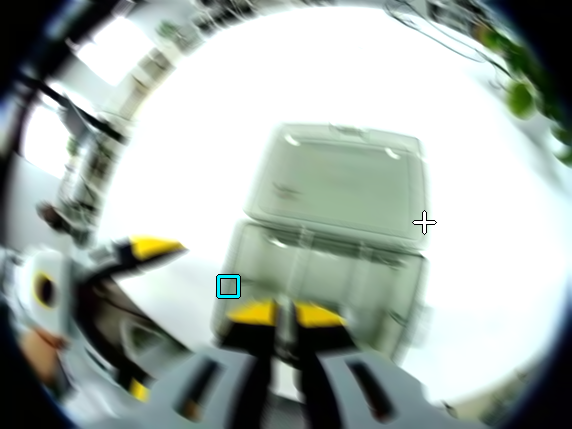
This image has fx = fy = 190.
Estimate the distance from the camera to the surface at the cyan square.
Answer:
roughly 15.6 centimetres
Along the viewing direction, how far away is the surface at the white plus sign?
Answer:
roughly 12.9 centimetres
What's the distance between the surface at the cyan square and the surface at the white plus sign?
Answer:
roughly 18.0 centimetres
